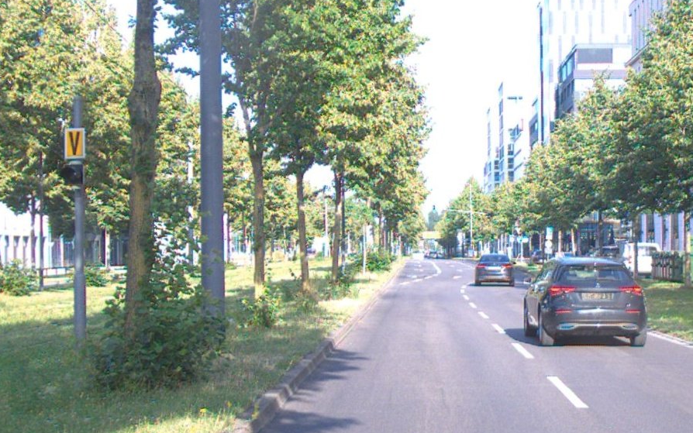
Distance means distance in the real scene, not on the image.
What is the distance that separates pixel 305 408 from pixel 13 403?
2.97 metres

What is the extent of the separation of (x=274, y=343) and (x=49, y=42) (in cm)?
2498

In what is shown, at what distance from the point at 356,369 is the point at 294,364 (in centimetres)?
145

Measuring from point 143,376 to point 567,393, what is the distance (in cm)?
476

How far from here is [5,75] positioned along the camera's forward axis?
41294 mm

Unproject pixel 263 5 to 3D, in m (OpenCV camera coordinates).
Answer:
(-1.52, -3.73, 23.49)

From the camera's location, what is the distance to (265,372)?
46.6ft

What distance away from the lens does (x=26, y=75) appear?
1621 inches

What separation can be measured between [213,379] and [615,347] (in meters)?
9.02

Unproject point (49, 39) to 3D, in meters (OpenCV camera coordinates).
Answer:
(-9.69, -5.55, 42.28)

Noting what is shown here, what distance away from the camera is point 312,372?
15.8 meters

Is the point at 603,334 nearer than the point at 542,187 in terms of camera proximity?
Yes

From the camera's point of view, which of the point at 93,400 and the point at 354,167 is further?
the point at 354,167

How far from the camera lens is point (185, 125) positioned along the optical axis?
6290 cm

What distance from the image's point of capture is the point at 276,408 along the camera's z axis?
1183 centimetres

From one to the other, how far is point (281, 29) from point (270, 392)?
12.3m

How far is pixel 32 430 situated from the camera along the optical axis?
10095 millimetres

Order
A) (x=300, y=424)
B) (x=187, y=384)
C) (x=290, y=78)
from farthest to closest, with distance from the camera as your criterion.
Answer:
1. (x=290, y=78)
2. (x=187, y=384)
3. (x=300, y=424)

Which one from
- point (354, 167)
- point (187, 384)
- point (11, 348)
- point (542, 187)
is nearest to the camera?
point (187, 384)

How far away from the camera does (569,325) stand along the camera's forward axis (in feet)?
64.1

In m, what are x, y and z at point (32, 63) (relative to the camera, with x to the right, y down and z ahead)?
(-10.10, -4.69, 41.74)

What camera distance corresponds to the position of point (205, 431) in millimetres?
9568

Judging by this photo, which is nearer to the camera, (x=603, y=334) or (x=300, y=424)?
(x=300, y=424)
